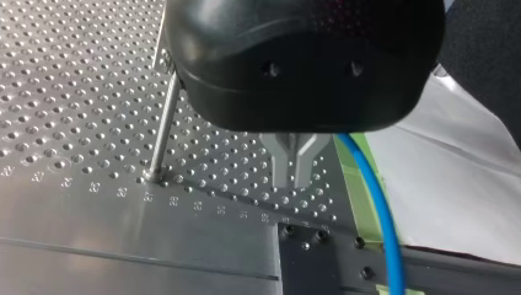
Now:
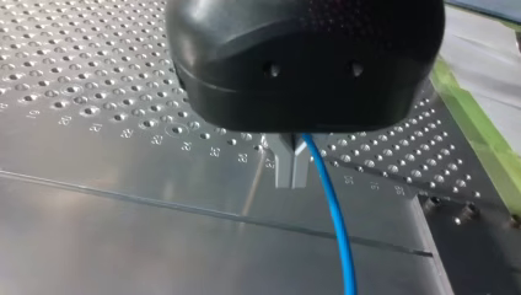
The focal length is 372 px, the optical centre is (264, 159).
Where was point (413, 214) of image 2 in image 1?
[272, 239]
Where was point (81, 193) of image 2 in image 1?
out of view
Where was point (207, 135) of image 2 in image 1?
[89, 170]
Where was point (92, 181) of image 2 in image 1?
out of view
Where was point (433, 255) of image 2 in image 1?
[278, 278]
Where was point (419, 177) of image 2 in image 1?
[286, 203]
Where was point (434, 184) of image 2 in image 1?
[297, 210]
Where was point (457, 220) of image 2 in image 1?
[307, 245]
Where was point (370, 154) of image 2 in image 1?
[247, 182]
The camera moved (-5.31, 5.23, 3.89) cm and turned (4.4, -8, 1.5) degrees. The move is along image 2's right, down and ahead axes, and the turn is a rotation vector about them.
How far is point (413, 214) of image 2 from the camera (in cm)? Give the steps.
In image 1: (272, 239)
Lens distortion: small
With the camera's turn undone = (272, 239) rotated by (-4.4, 8, -1.5) degrees = (328, 270)
Parallax in x = 328 − 413 = -85 px
Pixels from centre = 328 − 264 = 64 px
Depth = (focal length × move right − pixels from centre × move ahead) / parallax = (372 × (-5.31) − 64 × 3.89) / (-85) = (-1975.32 − 248.96) / (-85) = -2224.28 / (-85) = 26.2 cm
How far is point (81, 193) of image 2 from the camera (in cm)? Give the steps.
In image 1: out of view, so can't triangulate
Depth ≈ 20.8 cm
